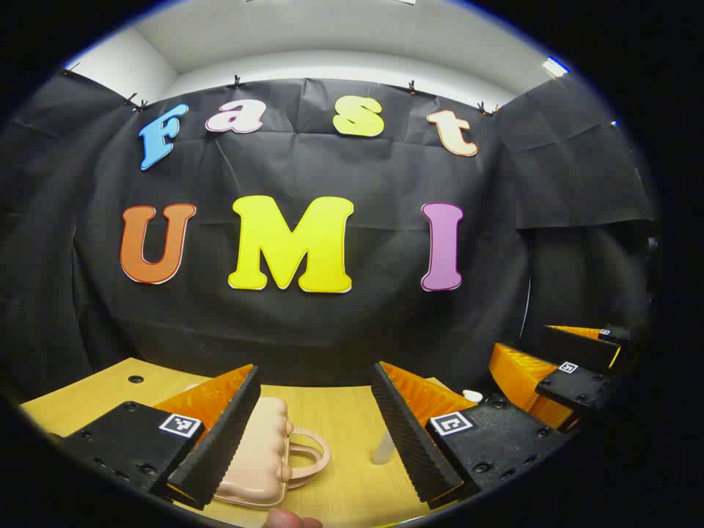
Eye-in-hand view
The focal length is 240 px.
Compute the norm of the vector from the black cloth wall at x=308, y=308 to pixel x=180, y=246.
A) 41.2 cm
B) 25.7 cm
A
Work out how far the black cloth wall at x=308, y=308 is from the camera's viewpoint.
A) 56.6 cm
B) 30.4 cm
A
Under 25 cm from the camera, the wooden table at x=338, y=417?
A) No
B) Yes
A
